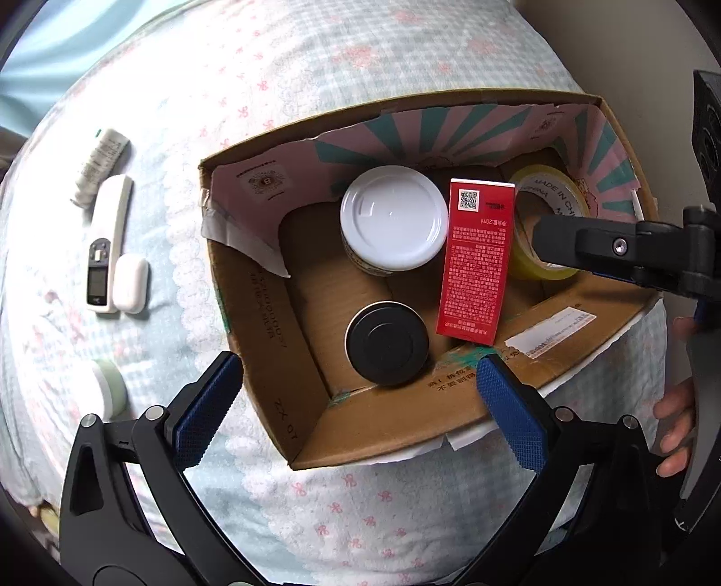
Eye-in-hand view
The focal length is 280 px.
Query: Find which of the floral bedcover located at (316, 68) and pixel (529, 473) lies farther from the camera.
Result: floral bedcover located at (316, 68)
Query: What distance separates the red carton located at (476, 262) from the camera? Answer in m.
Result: 0.164
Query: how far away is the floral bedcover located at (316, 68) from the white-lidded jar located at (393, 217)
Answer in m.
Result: 0.211
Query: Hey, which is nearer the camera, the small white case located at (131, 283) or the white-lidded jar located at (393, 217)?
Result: white-lidded jar
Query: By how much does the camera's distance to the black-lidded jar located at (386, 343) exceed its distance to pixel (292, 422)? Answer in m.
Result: 0.032
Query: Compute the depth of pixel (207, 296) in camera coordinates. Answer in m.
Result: 0.219
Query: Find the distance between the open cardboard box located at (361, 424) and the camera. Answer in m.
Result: 0.143
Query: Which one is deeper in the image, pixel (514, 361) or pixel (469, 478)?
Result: pixel (469, 478)
